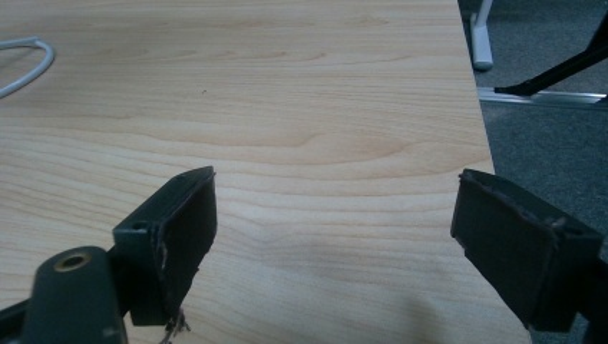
distance camera the point at column 502, row 204
7.4 centimetres
Tell me how far it is between the point at column 354, row 283 and the point at column 502, row 204.
6.5 centimetres
Please report the distance between the lens and the point at column 42, row 131.
21.5 centimetres
Tell me: the point at column 509, row 251 or the point at column 354, row 283, which is nearer the camera?
The point at column 509, row 251
At what distance from the camera does the point at column 483, row 214 appear?
8.1 centimetres
I'd like the distance from the camera to the point at column 89, row 101.
23.7 centimetres
